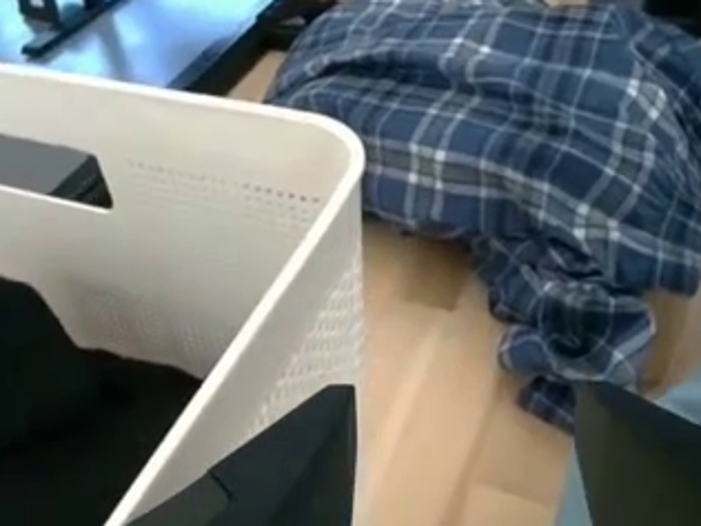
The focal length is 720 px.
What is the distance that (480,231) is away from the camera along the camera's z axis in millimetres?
418

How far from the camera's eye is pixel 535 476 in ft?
1.175

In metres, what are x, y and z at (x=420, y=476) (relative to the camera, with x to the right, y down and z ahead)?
(0.036, 0.110, 0.366)

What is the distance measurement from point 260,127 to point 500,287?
0.832ft

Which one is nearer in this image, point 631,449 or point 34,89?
point 631,449

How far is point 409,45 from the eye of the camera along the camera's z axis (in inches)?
18.56

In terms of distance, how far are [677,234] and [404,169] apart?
15.9 cm

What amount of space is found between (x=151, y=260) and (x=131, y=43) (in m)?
2.784

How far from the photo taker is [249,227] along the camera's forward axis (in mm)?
241

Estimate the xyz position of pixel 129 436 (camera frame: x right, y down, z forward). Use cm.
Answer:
(-7.5, 5.9, 24.6)

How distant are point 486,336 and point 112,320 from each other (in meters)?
0.220

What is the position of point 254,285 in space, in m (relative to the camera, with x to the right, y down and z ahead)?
(-0.034, 0.008, 0.256)

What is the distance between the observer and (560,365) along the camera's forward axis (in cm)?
36.4

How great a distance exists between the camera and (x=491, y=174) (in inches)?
15.64

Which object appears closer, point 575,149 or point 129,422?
point 129,422

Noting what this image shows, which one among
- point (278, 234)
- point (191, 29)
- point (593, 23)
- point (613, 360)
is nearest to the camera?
point (278, 234)

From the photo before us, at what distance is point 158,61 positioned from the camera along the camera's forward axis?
2692 mm

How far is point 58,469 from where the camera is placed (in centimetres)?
22.8

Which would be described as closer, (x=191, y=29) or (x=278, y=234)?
(x=278, y=234)

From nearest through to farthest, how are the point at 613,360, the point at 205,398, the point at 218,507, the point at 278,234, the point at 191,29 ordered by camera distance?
1. the point at 218,507
2. the point at 205,398
3. the point at 278,234
4. the point at 613,360
5. the point at 191,29

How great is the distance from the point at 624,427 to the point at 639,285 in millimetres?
330

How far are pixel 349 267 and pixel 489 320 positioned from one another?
0.838 feet

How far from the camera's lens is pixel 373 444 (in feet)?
1.255
